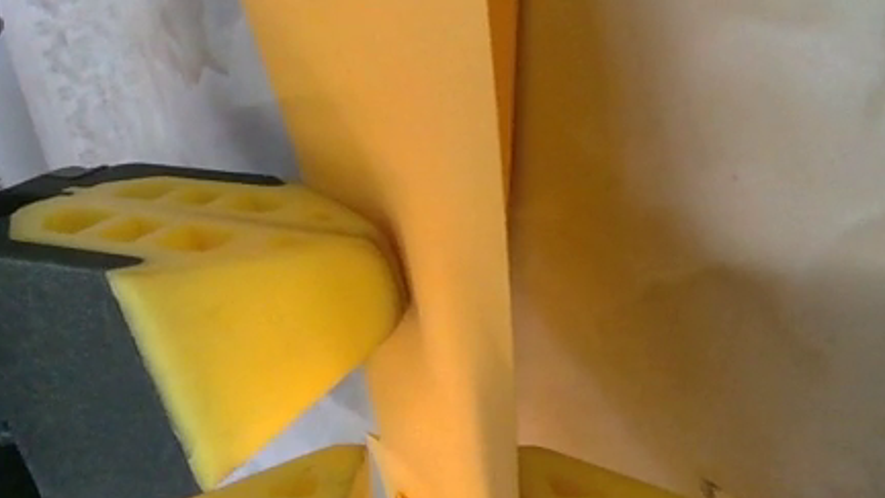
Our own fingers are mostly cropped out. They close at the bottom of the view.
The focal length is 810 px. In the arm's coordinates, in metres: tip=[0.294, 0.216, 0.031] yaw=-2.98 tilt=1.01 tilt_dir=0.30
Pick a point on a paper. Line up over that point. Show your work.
Paper: at (382, 27)
Where the gripper would land: (572, 409)
Offset right in the picture ≈ -0.034 m
Offset up in the picture ≈ 0.042 m
Picture right, in the arm's axes = (cos(yaw), sin(yaw)) = (cos(-2.98), sin(-2.98)) = (-0.987, -0.161)
Picture up, in the arm's axes = (-sin(yaw), cos(yaw)) = (0.161, -0.987)
Move = offset right × picture right + offset up × picture up = -0.034 × (-0.987, -0.161) + 0.042 × (0.161, -0.987) = (0.040, -0.036) m
New position = tip + move = (0.294, 0.216) + (0.040, -0.036) = (0.334, 0.180) m
Length of the move = √(0.040² + (-0.036)²) = 0.054 m
Lined up already (within 0.02 m)? 0.054 ≥ 0.02, so no
